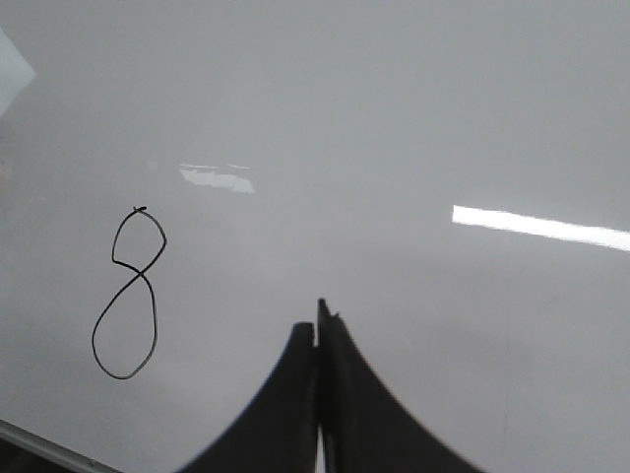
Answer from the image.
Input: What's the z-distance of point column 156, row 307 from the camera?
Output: 46.1 cm.
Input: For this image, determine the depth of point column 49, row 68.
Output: 51.1 cm.
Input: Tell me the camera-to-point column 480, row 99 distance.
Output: 36.6 cm.
